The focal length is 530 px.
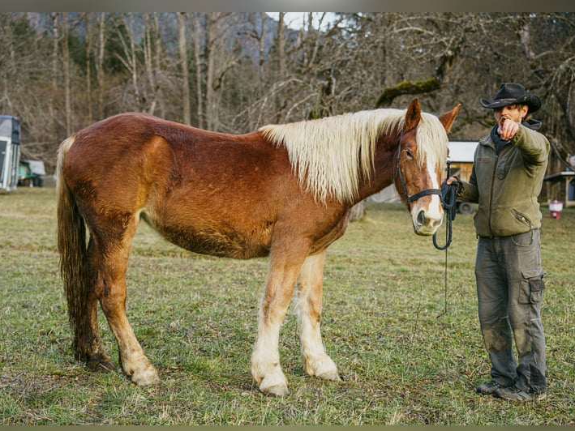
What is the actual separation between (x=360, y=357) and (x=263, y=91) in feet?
54.3

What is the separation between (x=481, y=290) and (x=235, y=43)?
21.9 m

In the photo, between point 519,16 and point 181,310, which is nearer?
point 181,310

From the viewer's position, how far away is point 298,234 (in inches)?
147

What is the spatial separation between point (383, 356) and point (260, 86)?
1652 centimetres

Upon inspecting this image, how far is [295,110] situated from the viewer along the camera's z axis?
14.6 m

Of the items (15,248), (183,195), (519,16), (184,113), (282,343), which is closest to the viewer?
(183,195)

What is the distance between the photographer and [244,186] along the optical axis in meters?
3.80

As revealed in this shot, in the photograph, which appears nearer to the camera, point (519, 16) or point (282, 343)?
point (282, 343)

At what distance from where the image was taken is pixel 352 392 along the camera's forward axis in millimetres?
3700

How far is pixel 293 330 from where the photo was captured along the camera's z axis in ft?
17.2

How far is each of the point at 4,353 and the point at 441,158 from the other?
12.2 ft

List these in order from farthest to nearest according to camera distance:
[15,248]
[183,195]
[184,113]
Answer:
[184,113]
[15,248]
[183,195]

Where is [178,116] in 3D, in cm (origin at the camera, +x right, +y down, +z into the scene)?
(-540, -493, 2620)

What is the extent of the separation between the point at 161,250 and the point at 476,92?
1266 cm

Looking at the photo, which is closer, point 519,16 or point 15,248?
point 15,248

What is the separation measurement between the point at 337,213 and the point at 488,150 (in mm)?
1181

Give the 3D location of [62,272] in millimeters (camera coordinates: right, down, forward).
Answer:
(-1805, 459, 4224)

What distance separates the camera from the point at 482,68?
648 inches

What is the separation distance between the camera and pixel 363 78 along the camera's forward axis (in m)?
14.3

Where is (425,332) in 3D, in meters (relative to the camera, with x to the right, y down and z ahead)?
(1.36, 1.16, 5.22)

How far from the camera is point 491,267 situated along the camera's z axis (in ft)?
12.6

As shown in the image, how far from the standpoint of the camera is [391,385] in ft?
12.6
